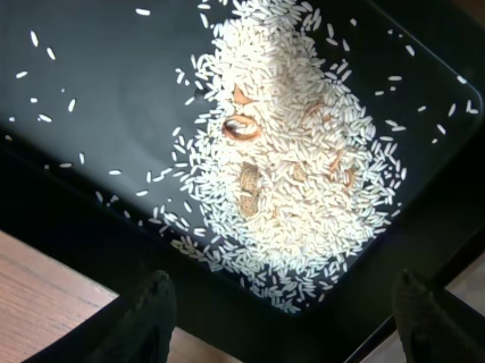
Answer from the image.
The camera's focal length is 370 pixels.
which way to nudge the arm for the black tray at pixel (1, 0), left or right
left
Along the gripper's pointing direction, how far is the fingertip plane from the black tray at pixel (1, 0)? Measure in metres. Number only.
0.112
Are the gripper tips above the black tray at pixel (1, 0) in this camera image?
no
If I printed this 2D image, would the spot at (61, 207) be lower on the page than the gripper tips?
no
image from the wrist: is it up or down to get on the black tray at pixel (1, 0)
up
